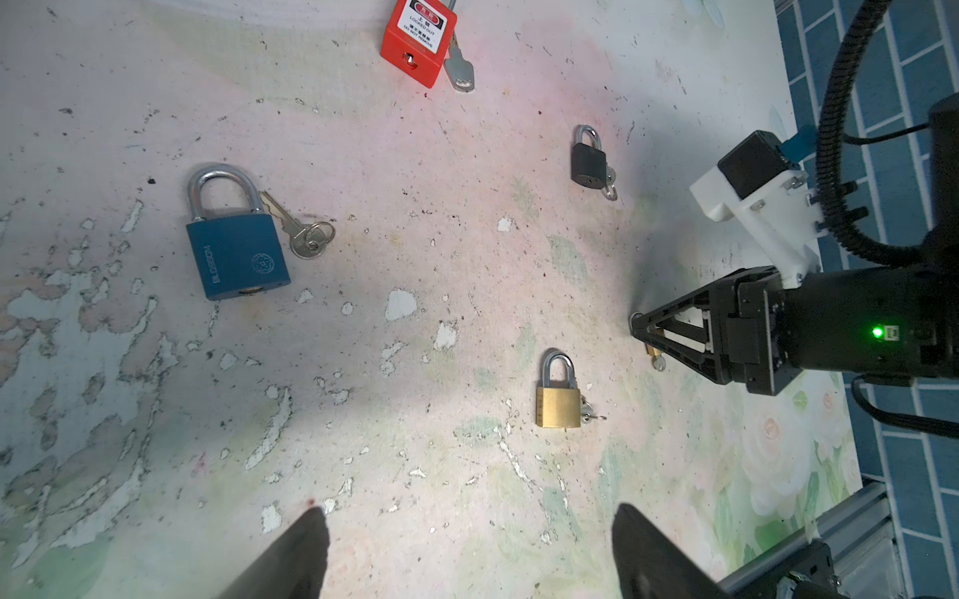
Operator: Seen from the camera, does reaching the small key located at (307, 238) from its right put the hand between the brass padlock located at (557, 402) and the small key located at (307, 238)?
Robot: yes
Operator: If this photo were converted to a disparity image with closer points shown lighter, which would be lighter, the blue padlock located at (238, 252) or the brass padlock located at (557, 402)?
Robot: the blue padlock
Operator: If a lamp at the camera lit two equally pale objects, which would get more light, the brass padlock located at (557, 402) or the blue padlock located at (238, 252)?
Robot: the blue padlock
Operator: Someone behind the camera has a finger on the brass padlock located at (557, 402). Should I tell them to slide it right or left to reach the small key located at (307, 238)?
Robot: left
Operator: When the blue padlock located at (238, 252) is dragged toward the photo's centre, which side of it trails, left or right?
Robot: left
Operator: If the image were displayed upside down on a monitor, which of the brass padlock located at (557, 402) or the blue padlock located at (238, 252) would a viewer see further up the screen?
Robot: the brass padlock
